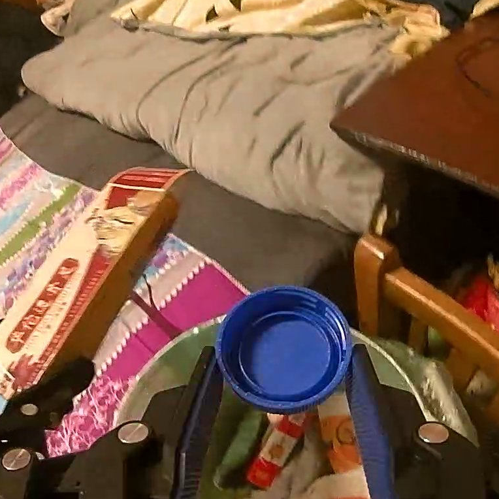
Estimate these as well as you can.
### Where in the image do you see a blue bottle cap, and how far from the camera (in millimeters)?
(285, 349), 125 mm

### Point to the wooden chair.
(467, 345)

